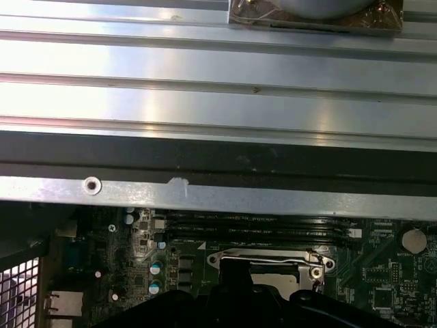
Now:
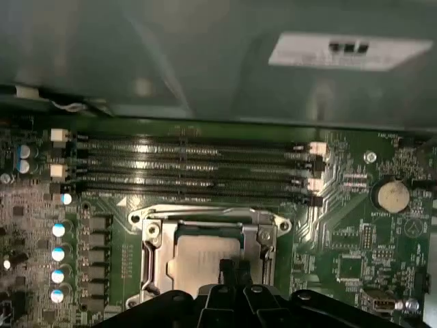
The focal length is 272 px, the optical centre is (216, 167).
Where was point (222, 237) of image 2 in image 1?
[282, 274]
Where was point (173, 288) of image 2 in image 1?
hidden
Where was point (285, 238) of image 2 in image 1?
[330, 274]
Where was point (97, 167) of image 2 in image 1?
[183, 219]
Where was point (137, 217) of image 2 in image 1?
[214, 258]
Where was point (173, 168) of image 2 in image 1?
[242, 219]
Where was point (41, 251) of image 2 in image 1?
[137, 286]
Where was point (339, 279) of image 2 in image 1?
[374, 308]
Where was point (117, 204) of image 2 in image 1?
[198, 248]
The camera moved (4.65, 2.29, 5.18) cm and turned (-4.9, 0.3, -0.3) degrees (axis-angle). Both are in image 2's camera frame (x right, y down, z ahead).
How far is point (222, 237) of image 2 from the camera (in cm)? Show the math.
In image 1: (282, 274)
Lens distortion: small
With the camera's turn undone = (282, 274) rotated by (4.9, -0.3, 0.3) degrees = (278, 248)
Shift in x = 278 - 222 = 56 px
Pixels from centre = 278 - 216 = 62 px
Depth = (focal length * move right - pixels from centre * move ahead) / shift = (272 * 4.65 - 62 * 5.18) / 56 = (1264.8 - 321.16) / 56 = 943.64 / 56 = 16.9 cm
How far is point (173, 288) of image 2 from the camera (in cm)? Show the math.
In image 1: hidden, so can't triangulate
Depth: about 16.7 cm
